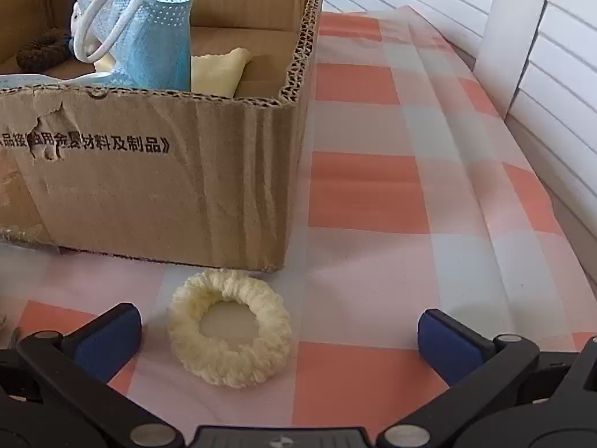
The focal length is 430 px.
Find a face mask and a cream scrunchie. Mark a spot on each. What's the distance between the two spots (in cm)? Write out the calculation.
Face mask: pixel (147, 39), depth ≈ 13.6 cm
Cream scrunchie: pixel (231, 328), depth ≈ 14.6 cm
Difference across the image ≈ 10.4 cm
Depth difference = 14.6 − 13.6 = 1.0 cm
Total distance = √(difference across the image² + depth difference²) = √(10.4² + 1.0²) = 10.4 cm
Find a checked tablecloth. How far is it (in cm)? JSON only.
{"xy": [411, 184], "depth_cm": 20.9}
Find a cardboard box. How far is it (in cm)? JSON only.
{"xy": [122, 173], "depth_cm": 13.3}
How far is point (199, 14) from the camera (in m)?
0.328
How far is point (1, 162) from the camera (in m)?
0.134
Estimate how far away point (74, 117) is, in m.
0.119
